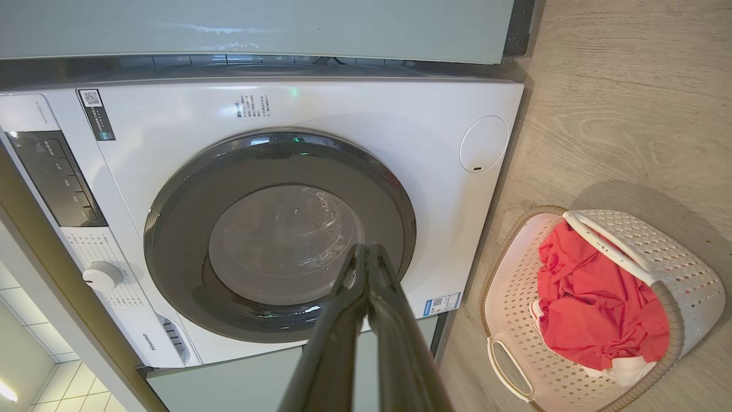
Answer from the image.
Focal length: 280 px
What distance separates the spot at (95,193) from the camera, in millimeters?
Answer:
From the viewpoint of this photo, the spot at (95,193) is 434mm away.
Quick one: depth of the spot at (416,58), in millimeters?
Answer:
The camera sees the spot at (416,58) at a depth of 465mm.
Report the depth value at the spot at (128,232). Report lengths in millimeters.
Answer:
From the viewpoint of this photo, the spot at (128,232) is 474mm away.
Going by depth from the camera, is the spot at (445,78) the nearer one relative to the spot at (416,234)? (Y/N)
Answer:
Y
